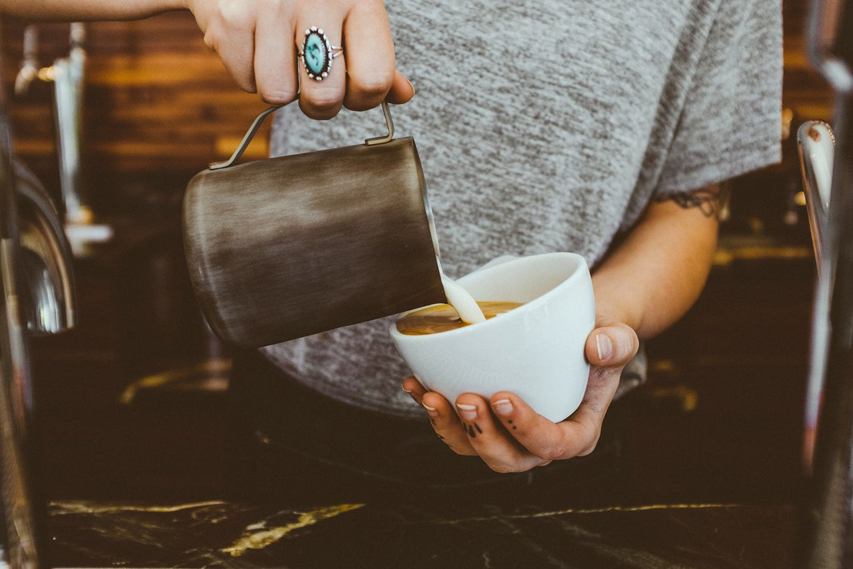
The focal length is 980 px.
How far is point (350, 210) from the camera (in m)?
0.452
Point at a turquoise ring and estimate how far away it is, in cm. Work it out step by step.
Position in the image: (318, 53)
Opposite edges: (316, 26), (320, 81)
Size in pixels = sqrt((320 - 316)^2 + (81 - 26)^2) = 55 px
Actual size ≈ 2.5 cm
Depth = focal length * actual size / size in pixels = 980 * 2.5 / 55 = 44.5 cm
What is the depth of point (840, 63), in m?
0.307
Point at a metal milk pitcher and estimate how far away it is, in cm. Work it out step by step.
Position in the image: (311, 239)
Opposite edges: (188, 262), (432, 216)
Size in pixels = sqrt((432 - 188)^2 + (262 - 216)^2) = 248 px
Actual size ≈ 11.4 cm
Depth = focal length * actual size / size in pixels = 980 * 11.4 / 248 = 45.0 cm
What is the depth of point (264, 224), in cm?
44.6
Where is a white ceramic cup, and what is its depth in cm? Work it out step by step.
Position in the image: (515, 337)
Opposite edges: (421, 381), (594, 299)
Size in pixels = sqrt((594 - 421)^2 + (381 - 299)^2) = 191 px
Actual size ≈ 9.3 cm
Depth = focal length * actual size / size in pixels = 980 * 9.3 / 191 = 47.7 cm
